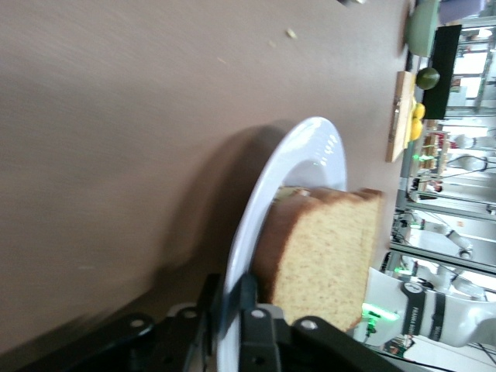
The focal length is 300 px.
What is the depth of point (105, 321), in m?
0.126
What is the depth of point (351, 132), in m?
0.438
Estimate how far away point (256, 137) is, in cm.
20.8
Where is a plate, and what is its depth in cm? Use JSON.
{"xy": [307, 159], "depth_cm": 22.0}
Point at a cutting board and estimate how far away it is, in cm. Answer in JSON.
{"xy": [405, 80], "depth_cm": 79.5}
